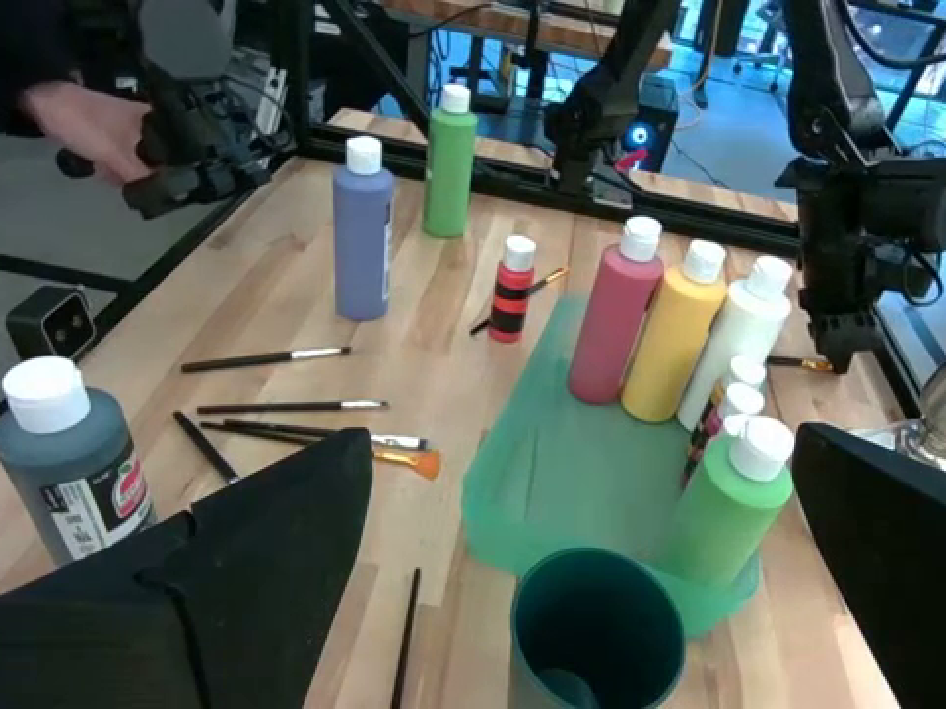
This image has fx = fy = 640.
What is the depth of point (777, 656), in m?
0.410
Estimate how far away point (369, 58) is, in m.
0.743
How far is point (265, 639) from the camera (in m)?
0.072
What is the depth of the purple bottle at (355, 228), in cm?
52.8
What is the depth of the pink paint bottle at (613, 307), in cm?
50.0
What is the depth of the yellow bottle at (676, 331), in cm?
48.0
